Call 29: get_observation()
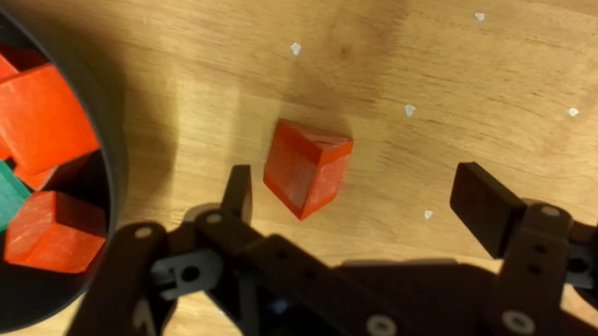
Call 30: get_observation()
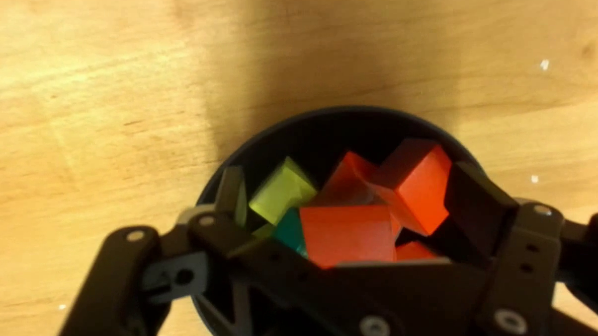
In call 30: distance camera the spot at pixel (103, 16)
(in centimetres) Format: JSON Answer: {"value_cm": 22.5}
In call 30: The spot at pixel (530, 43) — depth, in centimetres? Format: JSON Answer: {"value_cm": 23.2}
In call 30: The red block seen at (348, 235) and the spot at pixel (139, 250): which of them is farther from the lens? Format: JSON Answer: {"value": "red block seen at (348, 235)"}
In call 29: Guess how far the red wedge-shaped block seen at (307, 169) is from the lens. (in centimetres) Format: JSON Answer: {"value_cm": 18.8}
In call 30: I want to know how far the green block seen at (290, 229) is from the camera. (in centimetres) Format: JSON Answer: {"value_cm": 20.4}
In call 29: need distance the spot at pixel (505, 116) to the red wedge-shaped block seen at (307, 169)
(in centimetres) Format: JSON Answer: {"value_cm": 12.4}
